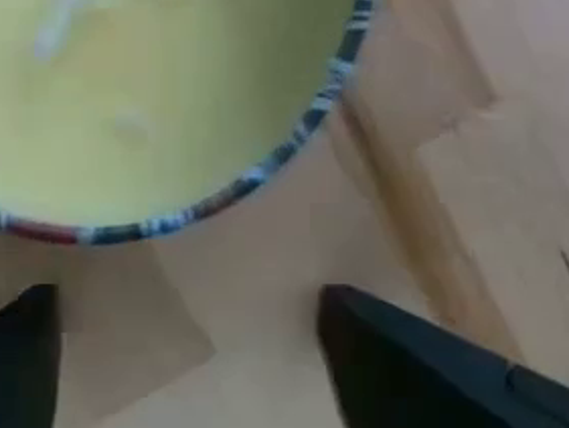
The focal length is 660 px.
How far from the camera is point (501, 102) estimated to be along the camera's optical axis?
0.356 ft

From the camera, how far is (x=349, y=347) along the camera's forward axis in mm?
100

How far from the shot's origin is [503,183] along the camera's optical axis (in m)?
0.112

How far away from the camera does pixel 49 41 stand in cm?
7.1

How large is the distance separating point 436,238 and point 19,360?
69mm

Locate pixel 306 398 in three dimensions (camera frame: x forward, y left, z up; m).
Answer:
(0.117, -0.003, -0.032)

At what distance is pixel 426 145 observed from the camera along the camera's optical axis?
0.356 ft

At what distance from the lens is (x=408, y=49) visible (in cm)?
10.4

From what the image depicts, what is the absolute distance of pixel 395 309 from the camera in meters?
0.100

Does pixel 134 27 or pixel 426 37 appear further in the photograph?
pixel 426 37

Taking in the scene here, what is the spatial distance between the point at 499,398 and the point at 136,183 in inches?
1.77

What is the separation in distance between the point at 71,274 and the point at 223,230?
26mm

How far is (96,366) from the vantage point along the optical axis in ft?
0.360

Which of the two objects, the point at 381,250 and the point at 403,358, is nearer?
the point at 403,358

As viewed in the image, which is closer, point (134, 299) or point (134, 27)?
point (134, 27)

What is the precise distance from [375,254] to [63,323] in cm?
5.3

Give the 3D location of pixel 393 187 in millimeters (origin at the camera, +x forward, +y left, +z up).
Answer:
(110, -17, 4)

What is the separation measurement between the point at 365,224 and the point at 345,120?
17 mm

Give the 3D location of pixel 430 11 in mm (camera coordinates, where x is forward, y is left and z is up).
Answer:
(103, -21, 30)

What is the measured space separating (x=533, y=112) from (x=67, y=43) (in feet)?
0.237

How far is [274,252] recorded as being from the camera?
4.30 inches
